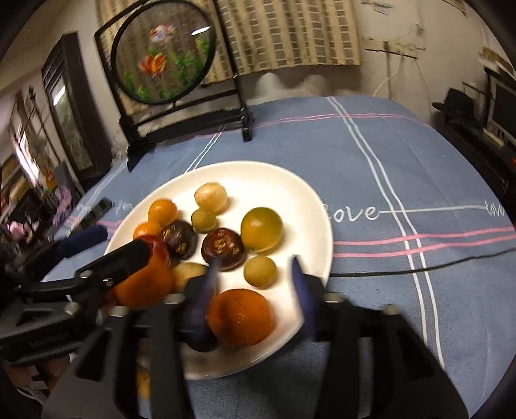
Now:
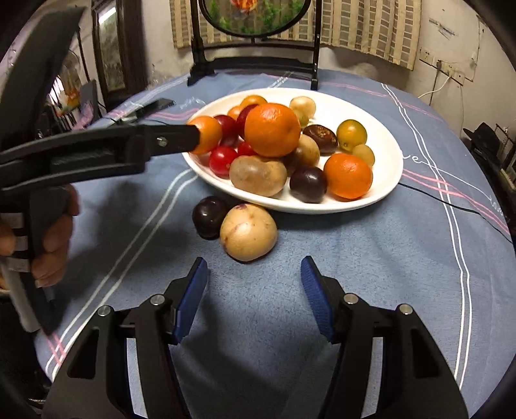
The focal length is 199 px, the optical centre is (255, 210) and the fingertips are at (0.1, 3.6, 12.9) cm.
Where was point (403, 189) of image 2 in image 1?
[346, 281]
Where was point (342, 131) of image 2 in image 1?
[245, 231]
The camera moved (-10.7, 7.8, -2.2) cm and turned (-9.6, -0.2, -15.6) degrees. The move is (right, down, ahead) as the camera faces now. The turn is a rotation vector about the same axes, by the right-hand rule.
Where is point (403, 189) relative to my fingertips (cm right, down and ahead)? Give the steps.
Same point in image 1: (346, 281)
Lens distortion: too large to triangulate
Estimated depth ~ 17.8 cm
Right of the camera ~ 16.8 cm
Down from the camera ~ -2.4 cm
Offset = (right, down, depth) - fingertips = (16.8, -2.4, 17.8) - (0.1, 3.6, 12.9) = (16.7, -6.0, 4.9) cm
Between the fingers? no
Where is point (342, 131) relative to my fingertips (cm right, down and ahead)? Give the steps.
Same point in image 1: (245, 231)
Lens distortion: too large to triangulate
Estimated depth ~ 19.7 cm
Right of the camera ~ 9.9 cm
Down from the camera ~ -8.9 cm
Offset = (right, down, depth) - fingertips = (9.9, -8.9, 19.7) - (0.1, 3.6, 12.9) = (9.8, -12.5, 6.8) cm
Between the fingers? no
